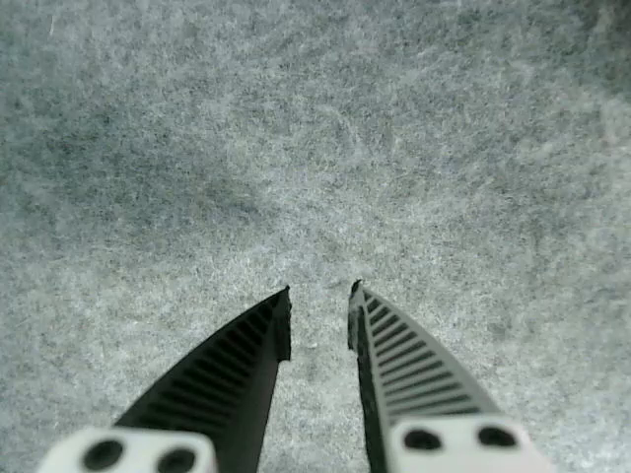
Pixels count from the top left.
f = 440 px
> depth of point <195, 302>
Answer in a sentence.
It's roughly 6.8 inches from the lens.
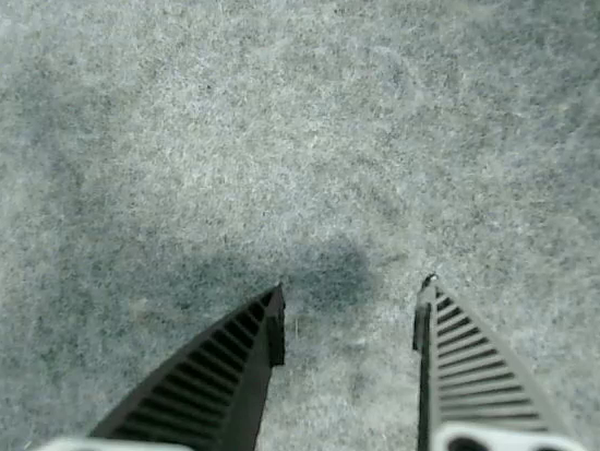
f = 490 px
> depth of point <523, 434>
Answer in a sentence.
It's roughly 2.9 inches from the lens.
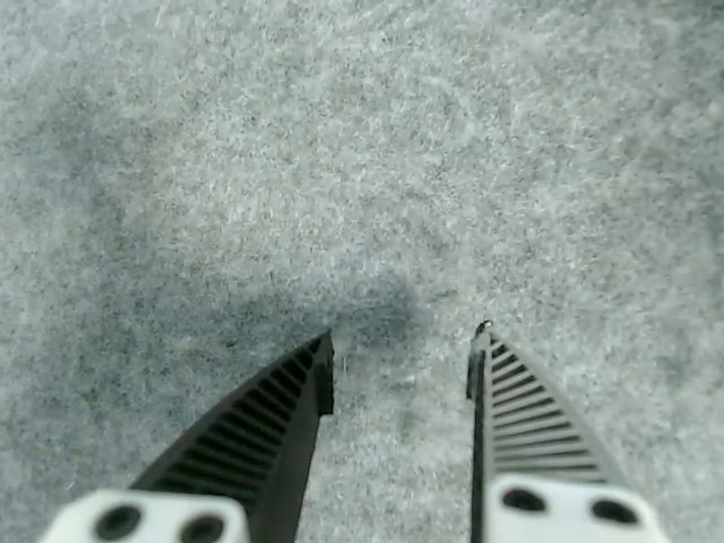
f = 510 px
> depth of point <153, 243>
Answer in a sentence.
It's roughly 6.6 inches from the lens.
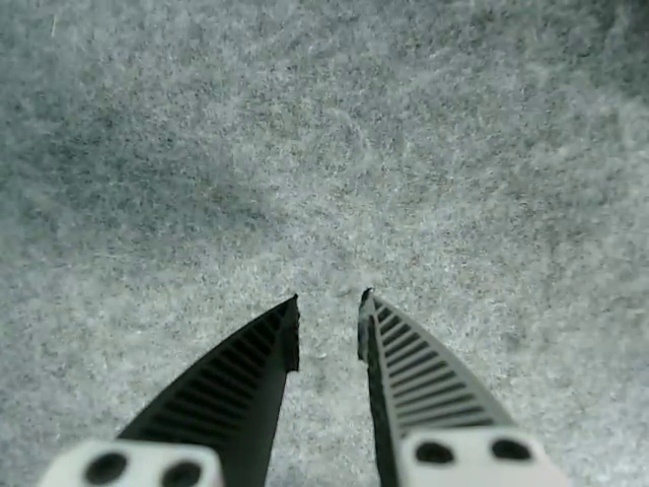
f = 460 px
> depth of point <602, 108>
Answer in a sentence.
It's roughly 5.7 inches from the lens.
